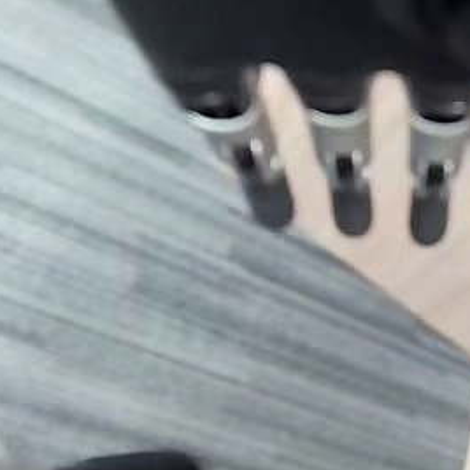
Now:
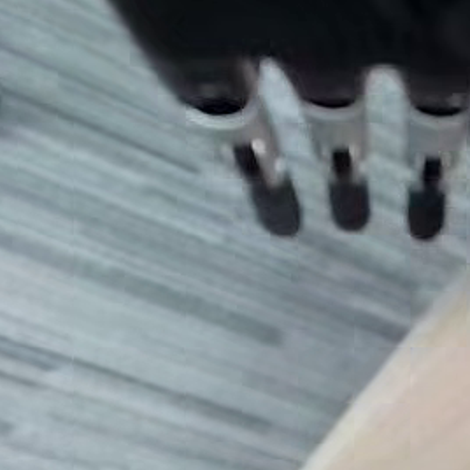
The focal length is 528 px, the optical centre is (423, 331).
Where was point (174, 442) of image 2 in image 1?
[86, 157]
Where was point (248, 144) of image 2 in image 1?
on the gripper
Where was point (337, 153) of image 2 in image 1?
on the gripper
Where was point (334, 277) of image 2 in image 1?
hidden
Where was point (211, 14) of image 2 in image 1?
on the gripper
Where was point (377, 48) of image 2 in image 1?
on the gripper
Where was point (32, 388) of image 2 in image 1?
out of view
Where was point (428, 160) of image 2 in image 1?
on the gripper
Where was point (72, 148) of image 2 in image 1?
out of view
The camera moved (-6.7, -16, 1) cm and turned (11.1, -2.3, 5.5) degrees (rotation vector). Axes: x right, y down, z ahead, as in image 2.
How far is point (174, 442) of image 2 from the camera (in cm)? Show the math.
In image 1: (86, 157)
Lens distortion: small
With the camera's turn undone = (86, 157) rotated by (-11.1, 2.3, -5.5) degrees = (117, 297)
Disparity in y = 297 - 442 = -145 px
Pixels from centre = 297 - 331 = -34 px
Depth = (focal length * move down - pixels from centre * move ahead) / disparity = (528 * (-16) - (-34) * 1) / (-145) = (-8448 - (-34)) / (-145) = -8414 / (-145) = 58.0 cm
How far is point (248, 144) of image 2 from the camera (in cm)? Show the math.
In image 1: it moves with the camera, so can't triangulate
Depth ~ 13.9 cm
